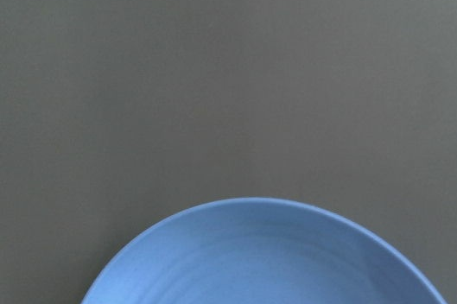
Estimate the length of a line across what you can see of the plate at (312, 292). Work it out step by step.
Real size ≈ 18.8 cm
Edges: (87, 292), (437, 292)
Apparent size = 437 - 87 = 350 px
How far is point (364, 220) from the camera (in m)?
0.23
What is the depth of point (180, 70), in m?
0.26
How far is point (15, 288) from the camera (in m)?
0.27
